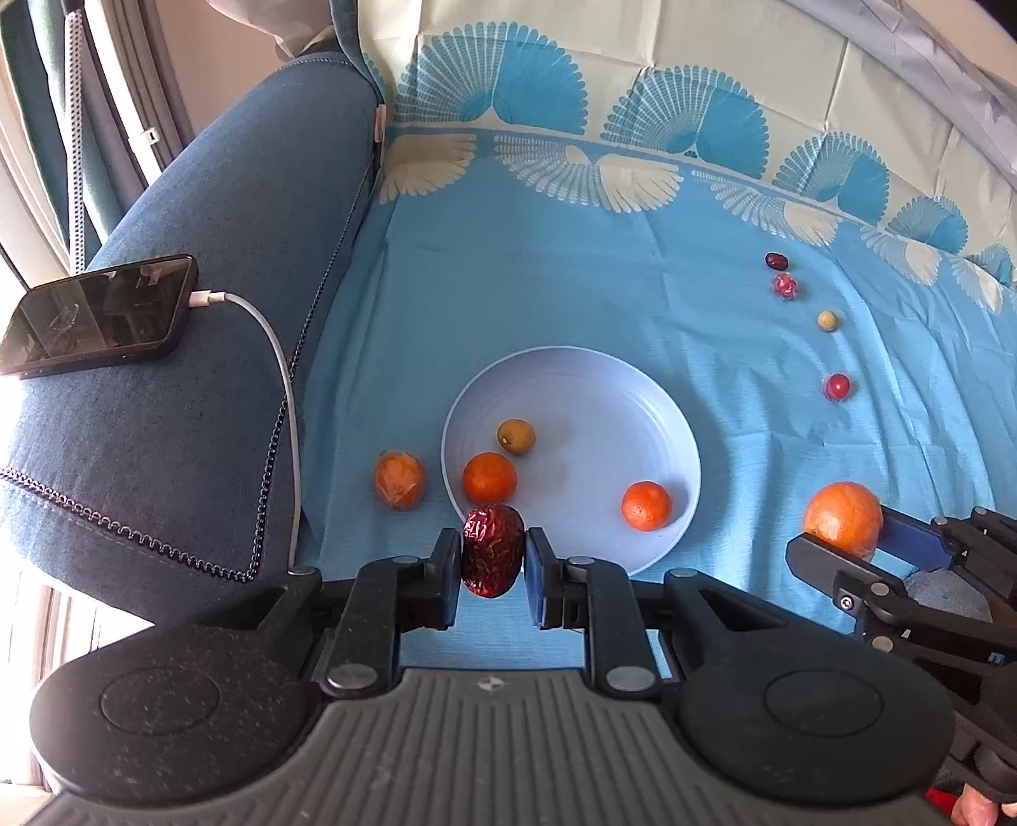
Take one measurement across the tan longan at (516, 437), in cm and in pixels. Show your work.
True size ≈ 2.9 cm
Endpoints: (497, 437), (536, 437)
Apparent size = 536 - 497 = 39 px
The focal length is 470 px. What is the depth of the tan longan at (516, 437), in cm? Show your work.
Depth = focal length × true size / apparent size = 470 × 2.9 / 39 = 34.9 cm
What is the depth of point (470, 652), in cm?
29.2
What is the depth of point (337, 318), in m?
0.421
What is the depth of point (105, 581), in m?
0.163
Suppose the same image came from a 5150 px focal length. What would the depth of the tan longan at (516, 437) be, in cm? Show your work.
Depth = focal length × true size / apparent size = 5150 × 2.9 / 39 = 382.9 cm
